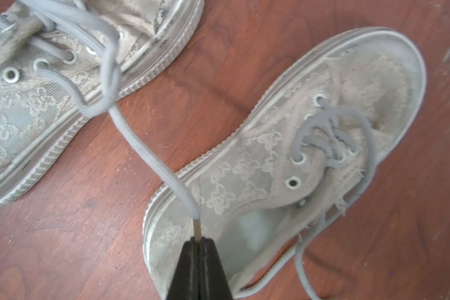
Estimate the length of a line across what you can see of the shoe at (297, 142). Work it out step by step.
True size ≈ 19.2 cm
Endpoints: (259, 289), (325, 41)
Size in the image = √((325 - 259)² + (289 - 41)²) = 257 px
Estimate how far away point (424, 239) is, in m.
0.205
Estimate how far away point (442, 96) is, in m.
0.214
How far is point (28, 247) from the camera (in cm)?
17.6
